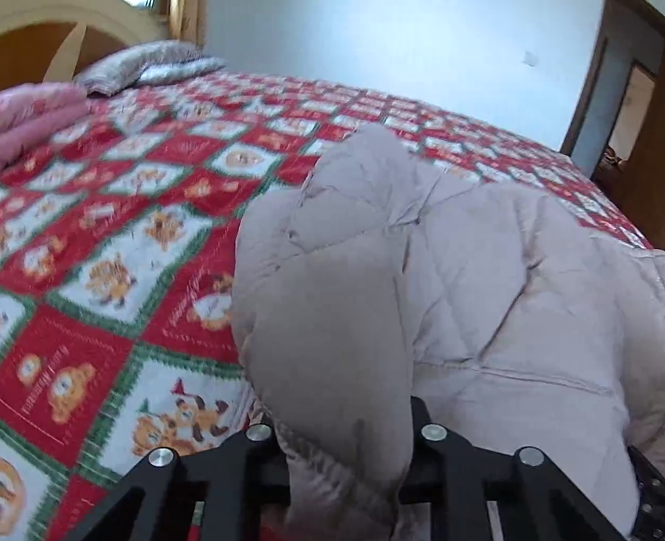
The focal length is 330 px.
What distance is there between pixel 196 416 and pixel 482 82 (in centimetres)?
227.7

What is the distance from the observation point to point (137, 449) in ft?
0.425

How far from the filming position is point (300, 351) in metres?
0.086

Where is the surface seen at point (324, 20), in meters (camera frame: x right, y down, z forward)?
(-0.069, -1.619, 1.652)

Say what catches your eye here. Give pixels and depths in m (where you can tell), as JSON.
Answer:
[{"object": "wooden headboard", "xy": [27, 32]}, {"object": "striped pillow", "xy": [147, 59], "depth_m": 0.883}]

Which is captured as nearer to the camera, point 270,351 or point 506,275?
point 270,351

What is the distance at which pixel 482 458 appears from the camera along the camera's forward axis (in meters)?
0.067

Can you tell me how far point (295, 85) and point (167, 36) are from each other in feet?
3.313

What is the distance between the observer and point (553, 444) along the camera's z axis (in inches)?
3.99

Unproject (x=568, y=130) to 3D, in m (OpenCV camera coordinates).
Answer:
(1.657, -1.022, 1.699)

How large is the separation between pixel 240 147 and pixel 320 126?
200mm

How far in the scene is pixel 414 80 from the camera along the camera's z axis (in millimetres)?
1802

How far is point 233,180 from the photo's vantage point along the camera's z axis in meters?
0.365

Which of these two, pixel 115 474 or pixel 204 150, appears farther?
pixel 204 150

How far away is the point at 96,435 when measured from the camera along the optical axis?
126mm

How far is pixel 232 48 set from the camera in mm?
1830

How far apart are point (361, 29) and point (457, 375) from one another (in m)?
2.205

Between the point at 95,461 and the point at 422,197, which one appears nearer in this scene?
the point at 95,461
